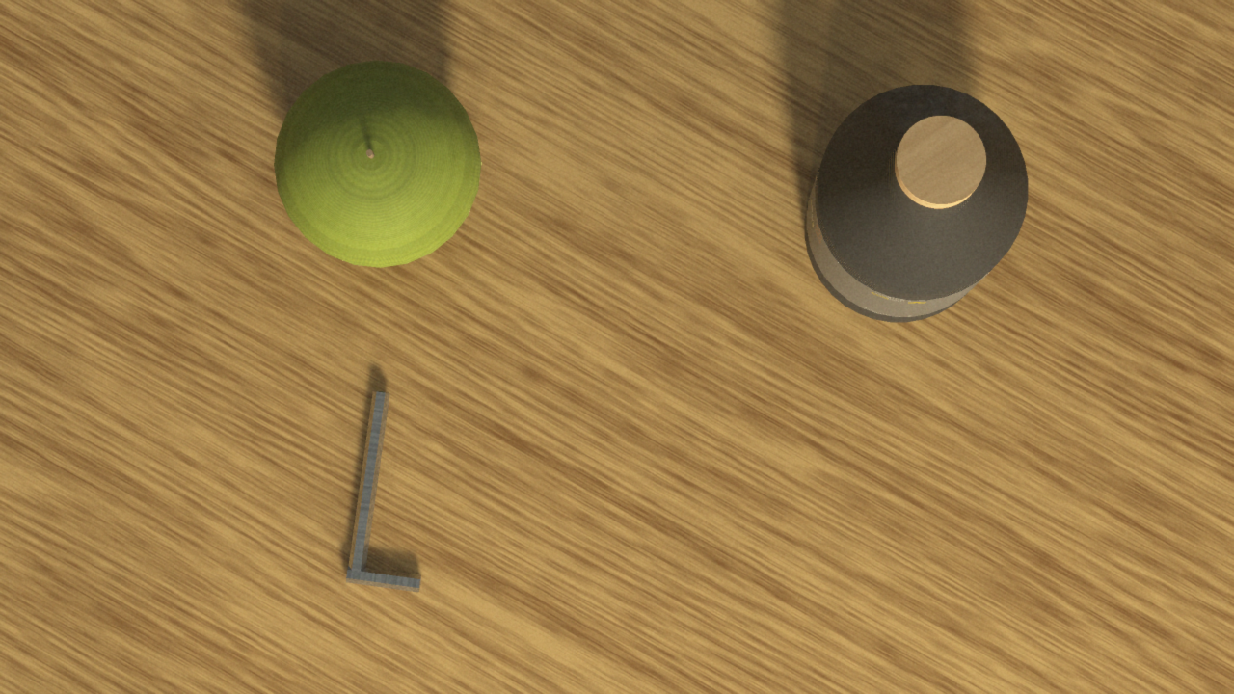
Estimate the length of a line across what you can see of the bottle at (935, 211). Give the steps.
True span: about 7.5 cm
Endpoints: (818, 169), (1014, 240)
Apparent span = sqrt((1014 - 818)^2 + (240 - 169)^2) = 208 px
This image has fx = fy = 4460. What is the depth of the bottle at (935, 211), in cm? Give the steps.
Distance from the camera = focal length * true span / apparent span = 4460 * 7.5 / 208 = 160.8 cm
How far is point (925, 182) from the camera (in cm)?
149.3
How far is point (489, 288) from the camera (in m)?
1.795
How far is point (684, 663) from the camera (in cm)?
178.6
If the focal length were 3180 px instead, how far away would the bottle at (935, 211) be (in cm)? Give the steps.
Distance from the camera = focal length * true span / apparent span = 3180 * 7.5 / 208 = 114.7 cm
